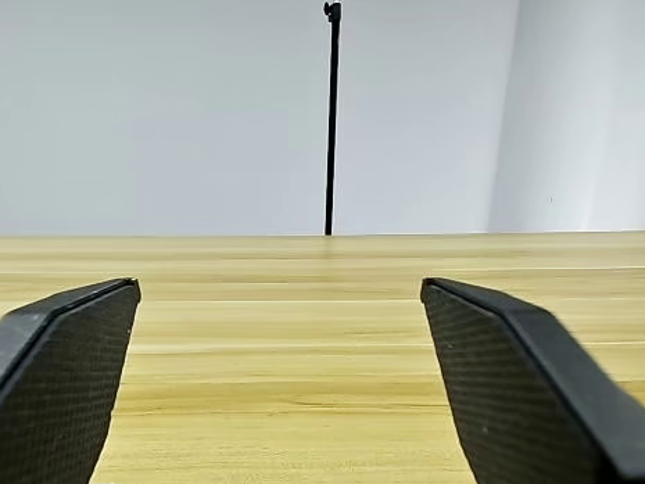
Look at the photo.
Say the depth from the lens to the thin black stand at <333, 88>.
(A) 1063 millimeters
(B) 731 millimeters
(A)
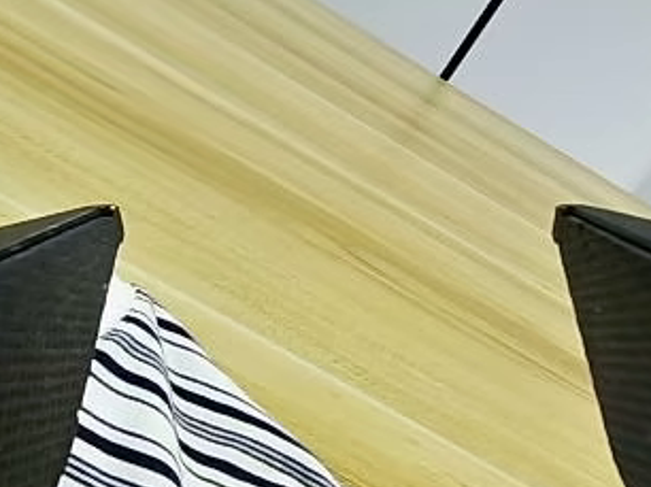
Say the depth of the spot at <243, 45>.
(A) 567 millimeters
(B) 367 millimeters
(A)
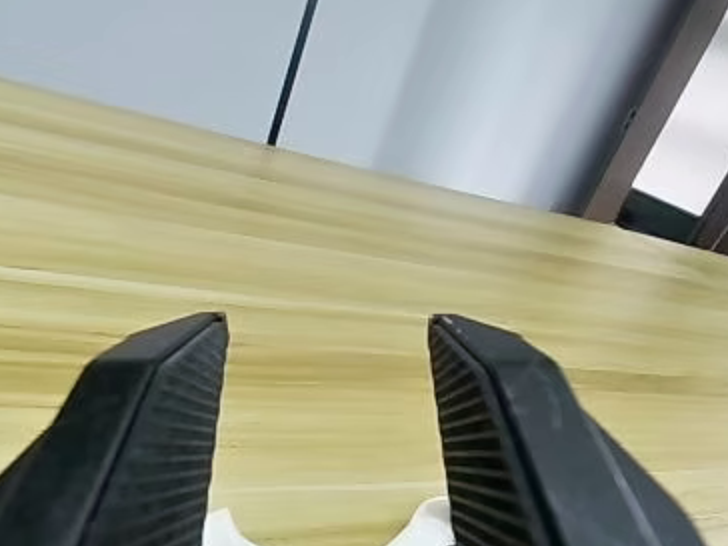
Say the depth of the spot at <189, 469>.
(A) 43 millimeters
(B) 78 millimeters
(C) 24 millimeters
(B)
